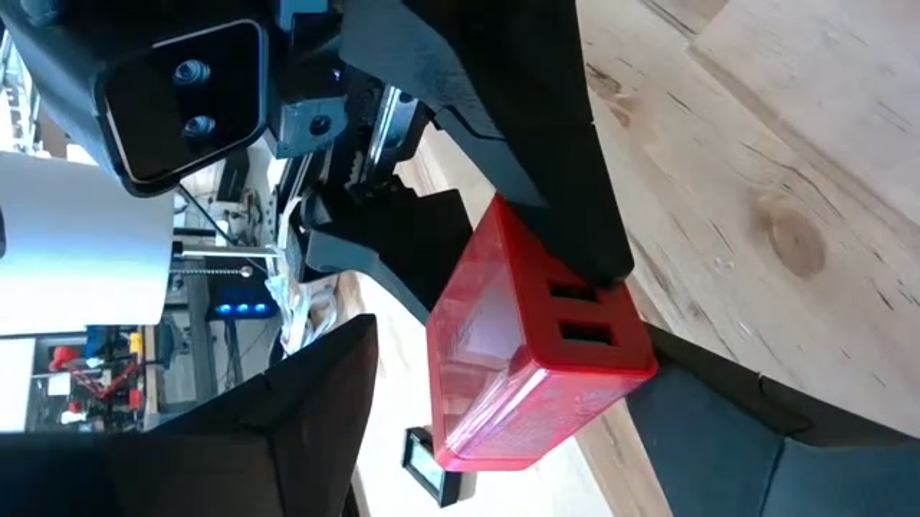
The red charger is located 1.3 inches from the end effector's fingertips.
